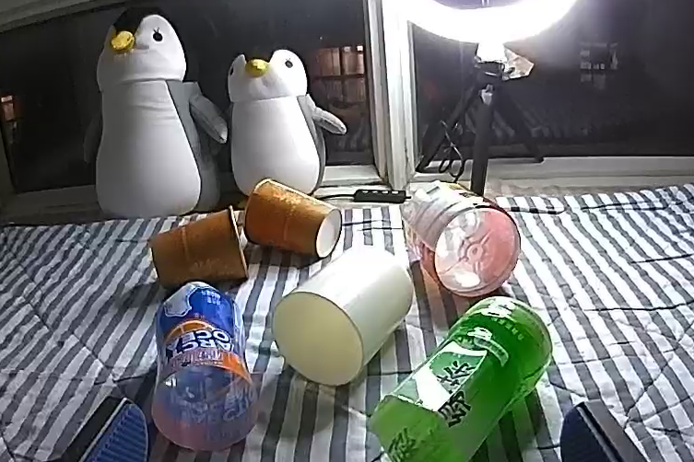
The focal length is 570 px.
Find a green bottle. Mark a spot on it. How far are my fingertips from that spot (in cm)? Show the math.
Where the fingertips would meet: at (356, 402), depth ≈ 12.9 cm
Green bottle: at (442, 412), depth ≈ 28.3 cm
Forward = object depth - fingertip depth = 28.3 - 12.9 = 15.4 cm
Right of the fingertips ≈ 4.6 cm
Down from the fingertips ≈ 5.0 cm
Total distance = √(forward² + right² + down²) = √(15.4² + 4.6² + 5.0²) = 16.8 cm
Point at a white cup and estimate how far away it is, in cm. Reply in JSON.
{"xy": [340, 317], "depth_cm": 37.3}
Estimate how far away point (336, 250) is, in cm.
61.2
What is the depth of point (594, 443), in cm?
9.9
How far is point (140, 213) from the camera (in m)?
0.728
